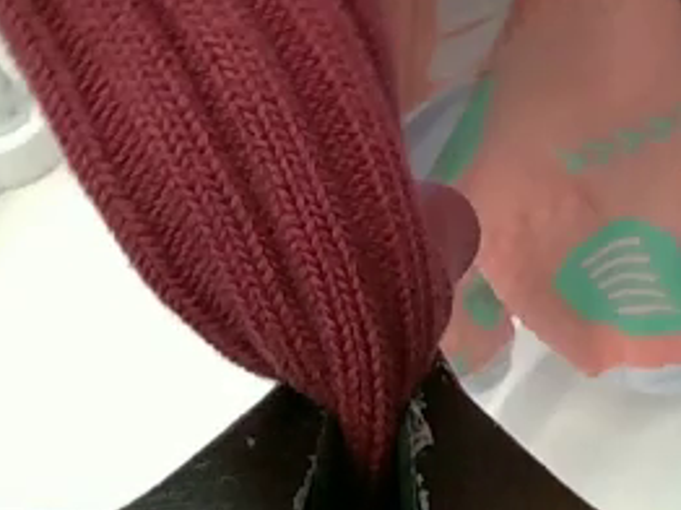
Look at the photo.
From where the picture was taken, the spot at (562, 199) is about 25.2 cm away.
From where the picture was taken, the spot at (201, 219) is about 8.9 cm away.
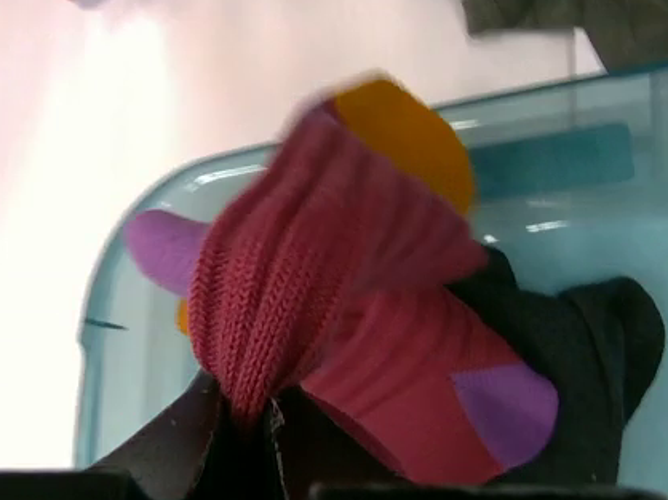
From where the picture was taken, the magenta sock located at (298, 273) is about 10.7 cm away.
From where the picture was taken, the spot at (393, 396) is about 22.1 cm away.
